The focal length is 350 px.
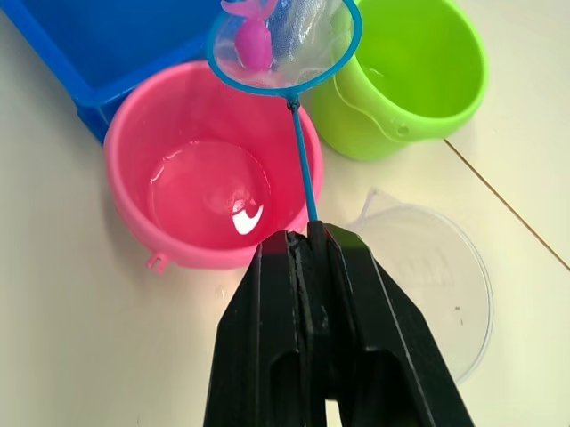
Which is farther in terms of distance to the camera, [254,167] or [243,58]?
[254,167]

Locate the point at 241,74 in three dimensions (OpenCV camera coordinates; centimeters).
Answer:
(-2.1, -6.6, 16.8)

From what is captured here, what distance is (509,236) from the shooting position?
0.319m

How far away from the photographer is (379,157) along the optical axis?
0.289m

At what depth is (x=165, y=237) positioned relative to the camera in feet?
0.543

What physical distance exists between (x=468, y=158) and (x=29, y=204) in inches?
14.19

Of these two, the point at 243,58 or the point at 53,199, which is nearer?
the point at 243,58

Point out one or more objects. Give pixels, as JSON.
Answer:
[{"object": "clear cup", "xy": [427, 285]}]

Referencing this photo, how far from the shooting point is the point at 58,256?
22.9 centimetres

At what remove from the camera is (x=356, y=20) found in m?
0.156

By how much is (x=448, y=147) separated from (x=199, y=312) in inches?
10.32

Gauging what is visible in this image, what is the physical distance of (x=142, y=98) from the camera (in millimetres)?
179

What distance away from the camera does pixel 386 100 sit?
210mm

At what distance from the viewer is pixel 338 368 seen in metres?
0.064

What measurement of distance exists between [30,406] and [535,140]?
1.550ft

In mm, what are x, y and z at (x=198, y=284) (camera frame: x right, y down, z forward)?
(-61, 52, 243)

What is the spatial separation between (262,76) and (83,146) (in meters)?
0.154

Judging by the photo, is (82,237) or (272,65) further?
(82,237)
